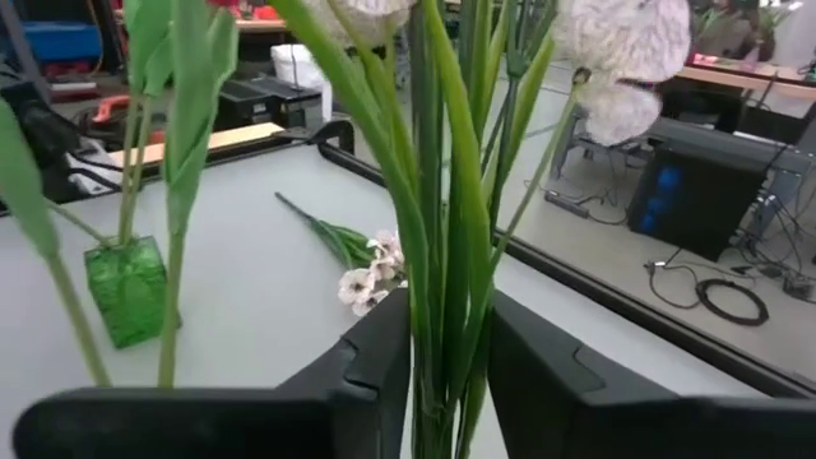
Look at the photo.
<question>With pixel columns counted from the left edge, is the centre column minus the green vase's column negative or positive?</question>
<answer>Positive.</answer>
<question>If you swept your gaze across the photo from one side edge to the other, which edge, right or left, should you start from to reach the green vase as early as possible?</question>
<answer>Left.</answer>
